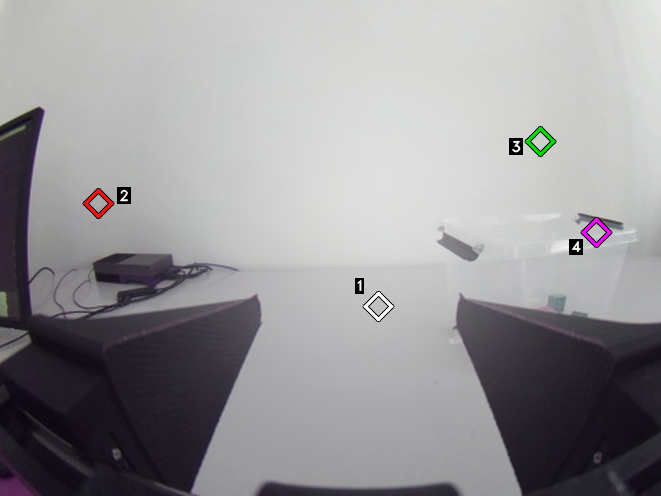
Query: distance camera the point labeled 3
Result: 27.1 in from the camera.
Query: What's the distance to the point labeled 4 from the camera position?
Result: 14.6 in from the camera.
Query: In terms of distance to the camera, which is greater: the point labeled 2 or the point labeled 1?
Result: The point labeled 2 is further.
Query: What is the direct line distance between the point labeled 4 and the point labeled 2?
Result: ~51.2 in
